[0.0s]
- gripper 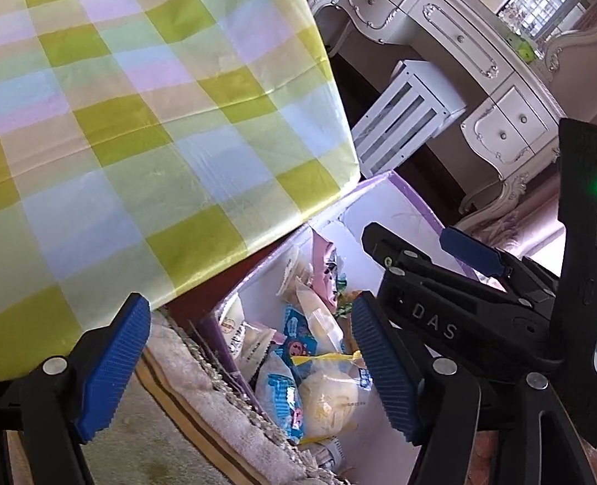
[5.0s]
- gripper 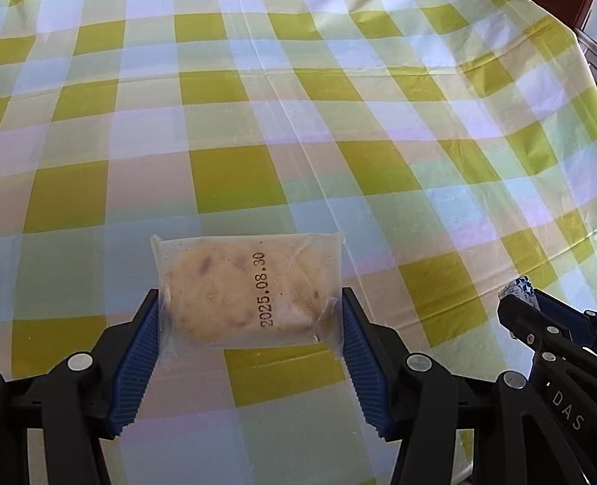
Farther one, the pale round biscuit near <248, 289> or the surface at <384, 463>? surface at <384, 463>
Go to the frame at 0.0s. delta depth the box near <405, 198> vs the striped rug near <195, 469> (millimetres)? 303
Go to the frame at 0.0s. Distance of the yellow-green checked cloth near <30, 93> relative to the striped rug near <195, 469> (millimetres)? 255
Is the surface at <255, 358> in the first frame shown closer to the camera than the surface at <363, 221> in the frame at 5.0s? no
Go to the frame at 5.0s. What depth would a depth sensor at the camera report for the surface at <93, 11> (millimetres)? 274
